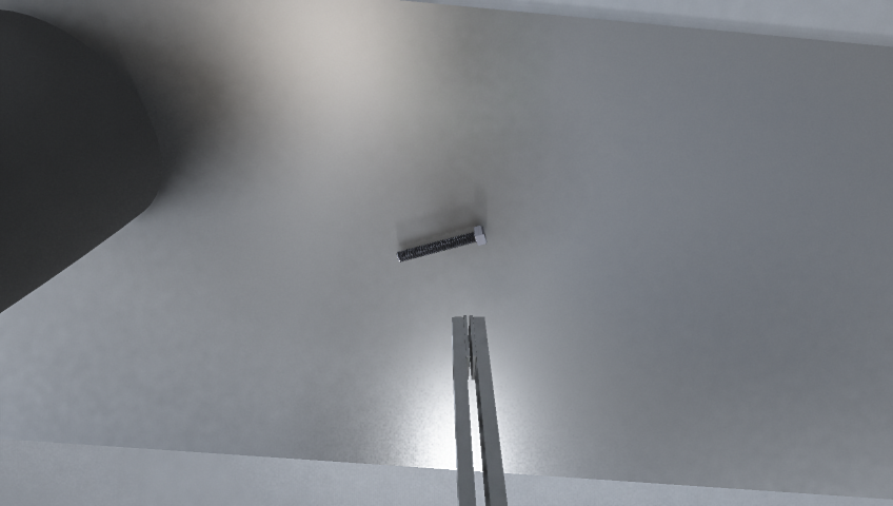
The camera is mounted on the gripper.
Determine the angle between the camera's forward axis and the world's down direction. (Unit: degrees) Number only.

31

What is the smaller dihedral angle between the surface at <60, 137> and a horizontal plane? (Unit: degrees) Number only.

88

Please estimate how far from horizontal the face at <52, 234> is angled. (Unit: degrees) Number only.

88

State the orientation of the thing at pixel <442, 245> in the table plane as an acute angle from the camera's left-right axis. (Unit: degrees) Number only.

17

